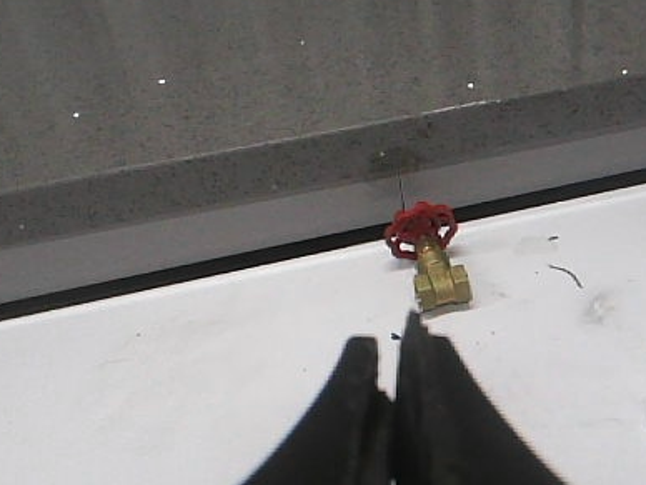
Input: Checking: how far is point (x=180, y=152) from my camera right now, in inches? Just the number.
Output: 22.4
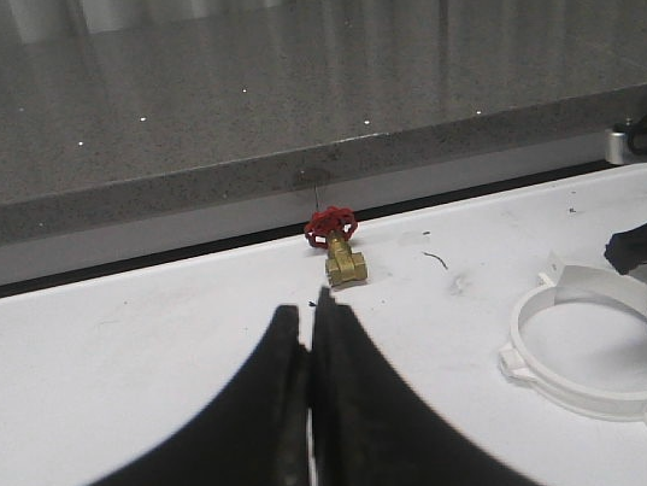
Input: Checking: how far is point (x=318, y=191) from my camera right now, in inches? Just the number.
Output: 23.3
